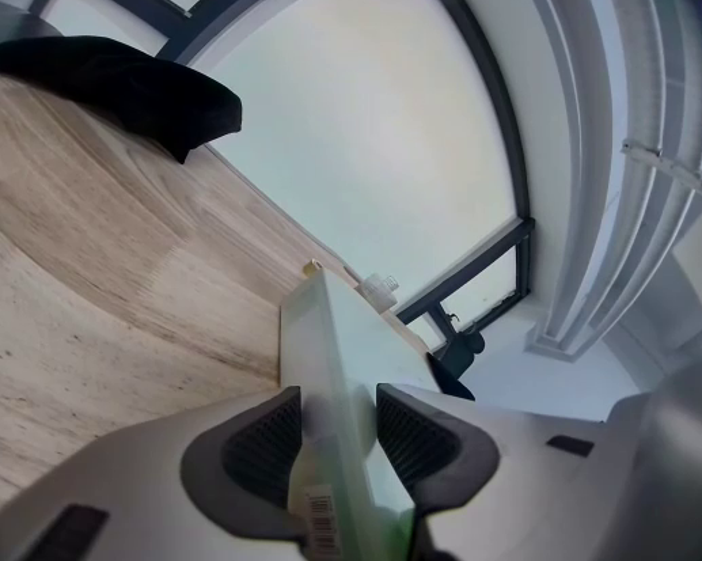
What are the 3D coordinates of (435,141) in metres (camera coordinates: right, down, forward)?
(0.359, -0.580, 0.749)

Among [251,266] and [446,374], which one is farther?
[446,374]

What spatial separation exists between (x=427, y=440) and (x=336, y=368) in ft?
0.203

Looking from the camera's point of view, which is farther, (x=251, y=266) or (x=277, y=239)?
(x=277, y=239)

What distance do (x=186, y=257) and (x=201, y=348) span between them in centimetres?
7.2

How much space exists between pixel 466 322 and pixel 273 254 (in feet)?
6.030

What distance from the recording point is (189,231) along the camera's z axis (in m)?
0.141

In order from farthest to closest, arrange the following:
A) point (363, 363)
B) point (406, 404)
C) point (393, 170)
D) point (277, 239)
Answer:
1. point (393, 170)
2. point (277, 239)
3. point (363, 363)
4. point (406, 404)

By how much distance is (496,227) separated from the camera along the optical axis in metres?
1.124

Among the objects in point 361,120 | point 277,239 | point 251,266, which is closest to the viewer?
point 251,266

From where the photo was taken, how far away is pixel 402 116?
66.0 centimetres

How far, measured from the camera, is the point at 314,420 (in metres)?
0.102

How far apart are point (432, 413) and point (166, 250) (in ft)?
0.597

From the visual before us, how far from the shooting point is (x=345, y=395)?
10.3 centimetres

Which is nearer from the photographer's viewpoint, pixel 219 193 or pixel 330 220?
pixel 219 193

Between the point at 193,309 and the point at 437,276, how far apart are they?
1.311 metres

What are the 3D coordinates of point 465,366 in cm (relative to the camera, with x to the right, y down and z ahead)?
(93.3, 68.3, 148.6)

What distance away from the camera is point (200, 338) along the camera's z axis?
0.324 ft

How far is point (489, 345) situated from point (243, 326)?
6.881 ft

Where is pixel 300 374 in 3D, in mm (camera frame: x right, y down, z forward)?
(-32, 61, 124)

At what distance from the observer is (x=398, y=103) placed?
0.629 m

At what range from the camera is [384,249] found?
102.3 centimetres

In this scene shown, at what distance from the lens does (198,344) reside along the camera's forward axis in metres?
0.096
